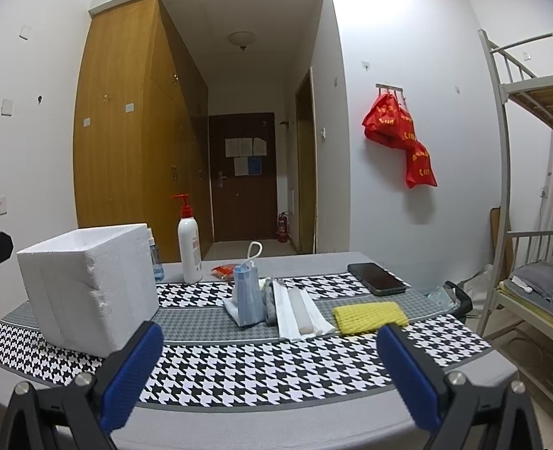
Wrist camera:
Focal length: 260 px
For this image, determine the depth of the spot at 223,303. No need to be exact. Approximately 17 in.
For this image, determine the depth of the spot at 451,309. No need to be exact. Approximately 51 in.
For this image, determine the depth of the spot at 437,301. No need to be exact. Approximately 57 in.
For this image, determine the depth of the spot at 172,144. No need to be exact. Approximately 82 in.
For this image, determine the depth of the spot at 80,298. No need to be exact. Approximately 10 in.
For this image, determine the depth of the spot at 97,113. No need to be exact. Approximately 53 in.
